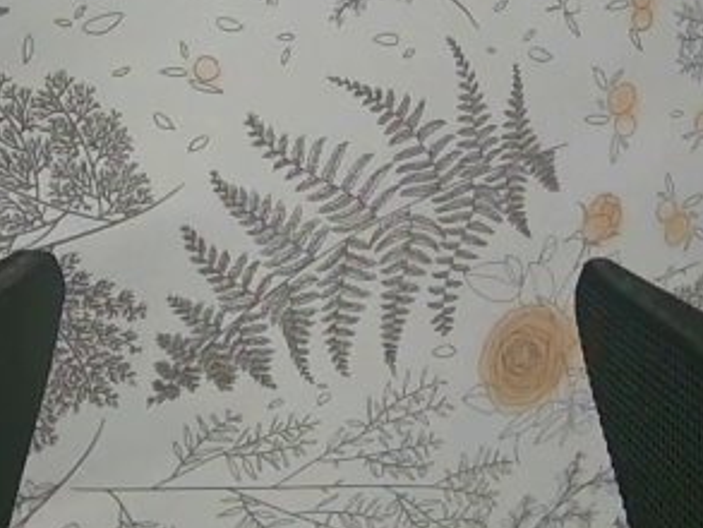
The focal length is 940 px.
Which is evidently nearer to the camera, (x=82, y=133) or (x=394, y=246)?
(x=82, y=133)

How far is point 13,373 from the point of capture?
13.0 cm

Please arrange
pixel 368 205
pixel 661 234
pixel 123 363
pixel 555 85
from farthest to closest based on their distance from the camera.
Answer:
pixel 661 234 → pixel 555 85 → pixel 368 205 → pixel 123 363

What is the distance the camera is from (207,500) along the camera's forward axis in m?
0.30

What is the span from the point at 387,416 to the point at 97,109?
14.3cm

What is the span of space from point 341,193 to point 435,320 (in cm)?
5.9

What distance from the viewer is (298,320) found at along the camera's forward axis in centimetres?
29.8

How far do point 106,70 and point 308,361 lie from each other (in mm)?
112

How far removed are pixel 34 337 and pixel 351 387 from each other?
0.599 ft

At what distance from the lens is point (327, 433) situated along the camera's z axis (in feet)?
1.03

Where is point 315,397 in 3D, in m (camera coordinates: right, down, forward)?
(-0.012, 0.042, 0.308)

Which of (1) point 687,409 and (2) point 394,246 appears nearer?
(1) point 687,409

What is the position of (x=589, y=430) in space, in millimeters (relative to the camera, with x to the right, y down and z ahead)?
(90, 63, 371)

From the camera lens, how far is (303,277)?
0.29 meters

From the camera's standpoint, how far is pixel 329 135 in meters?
0.29

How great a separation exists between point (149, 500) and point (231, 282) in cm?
7.1

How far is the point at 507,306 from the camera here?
0.34m

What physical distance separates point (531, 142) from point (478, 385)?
8.7 centimetres

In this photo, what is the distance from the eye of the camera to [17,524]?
0.896ft

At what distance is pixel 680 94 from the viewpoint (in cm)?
34.9

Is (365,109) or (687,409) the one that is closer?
(687,409)

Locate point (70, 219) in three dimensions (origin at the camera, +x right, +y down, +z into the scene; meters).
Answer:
(-0.077, -0.012, 0.256)

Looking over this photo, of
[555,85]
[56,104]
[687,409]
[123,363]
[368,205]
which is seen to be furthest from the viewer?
[555,85]
